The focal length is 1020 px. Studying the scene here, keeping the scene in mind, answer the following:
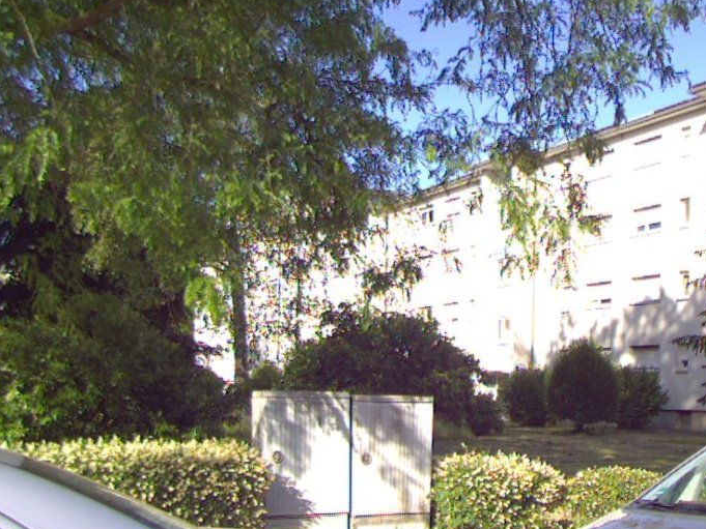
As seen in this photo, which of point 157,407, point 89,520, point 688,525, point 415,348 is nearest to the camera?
point 89,520

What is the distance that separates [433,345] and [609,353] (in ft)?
48.0

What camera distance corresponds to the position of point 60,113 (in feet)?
21.1

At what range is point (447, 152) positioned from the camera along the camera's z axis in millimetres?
9063

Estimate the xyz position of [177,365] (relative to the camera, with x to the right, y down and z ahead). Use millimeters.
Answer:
(-2897, 1661, 17217)

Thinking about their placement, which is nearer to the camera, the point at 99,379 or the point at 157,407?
the point at 99,379

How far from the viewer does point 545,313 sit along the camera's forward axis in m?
45.6

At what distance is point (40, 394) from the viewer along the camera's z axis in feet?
50.4

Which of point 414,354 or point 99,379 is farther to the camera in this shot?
point 414,354

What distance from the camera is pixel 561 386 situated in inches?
1308

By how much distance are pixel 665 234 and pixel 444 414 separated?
14.4 metres

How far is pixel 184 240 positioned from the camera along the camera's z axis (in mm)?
8001

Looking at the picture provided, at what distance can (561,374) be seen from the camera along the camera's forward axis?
33313 mm

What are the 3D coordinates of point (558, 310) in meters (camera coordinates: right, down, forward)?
(9.14, 1.96, 44.79)

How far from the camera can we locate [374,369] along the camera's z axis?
1130 inches

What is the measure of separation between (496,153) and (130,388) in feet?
30.6

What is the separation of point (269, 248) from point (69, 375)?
1144 cm

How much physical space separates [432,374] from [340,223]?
16915 millimetres

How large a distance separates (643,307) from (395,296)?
31.1 m

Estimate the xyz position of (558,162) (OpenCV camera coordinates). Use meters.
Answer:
(2.27, -1.07, 11.25)

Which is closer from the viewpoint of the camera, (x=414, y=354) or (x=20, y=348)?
(x=20, y=348)

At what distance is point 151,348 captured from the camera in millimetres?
17094

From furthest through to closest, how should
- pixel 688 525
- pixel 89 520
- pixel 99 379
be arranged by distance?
pixel 99 379
pixel 688 525
pixel 89 520
